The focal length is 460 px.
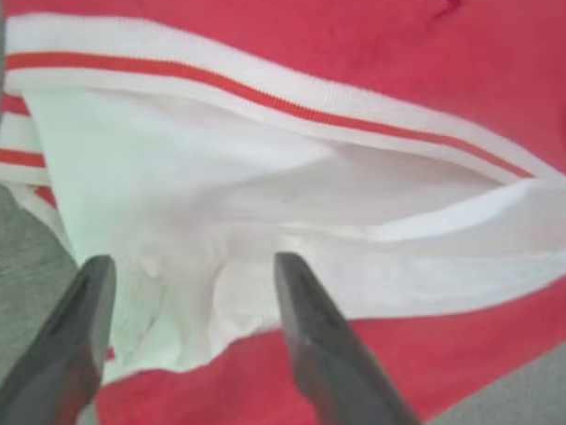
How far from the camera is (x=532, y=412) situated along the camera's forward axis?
23.8cm

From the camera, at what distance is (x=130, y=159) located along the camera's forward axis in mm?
126

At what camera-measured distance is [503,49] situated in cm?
17.7

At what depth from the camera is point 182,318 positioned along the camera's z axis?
0.135 meters

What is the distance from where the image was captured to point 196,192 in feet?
0.440

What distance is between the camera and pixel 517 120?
181 millimetres

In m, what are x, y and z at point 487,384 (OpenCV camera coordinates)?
(0.089, 0.076, 0.222)

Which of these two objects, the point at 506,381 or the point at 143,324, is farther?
the point at 506,381

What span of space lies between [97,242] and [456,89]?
0.131 m

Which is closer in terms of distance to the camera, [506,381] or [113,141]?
[113,141]

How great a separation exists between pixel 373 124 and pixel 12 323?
13.7 centimetres

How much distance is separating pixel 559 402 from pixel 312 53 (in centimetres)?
21.1

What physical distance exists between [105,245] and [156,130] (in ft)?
0.119

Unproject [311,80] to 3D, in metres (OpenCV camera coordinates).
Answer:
(0.008, -0.041, 0.145)

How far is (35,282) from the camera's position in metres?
0.141

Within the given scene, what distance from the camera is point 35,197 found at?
123 millimetres

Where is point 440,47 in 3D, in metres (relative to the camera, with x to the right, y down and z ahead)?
(0.053, -0.057, 0.165)

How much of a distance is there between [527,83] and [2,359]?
21.2cm

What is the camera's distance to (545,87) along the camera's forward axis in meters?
0.188
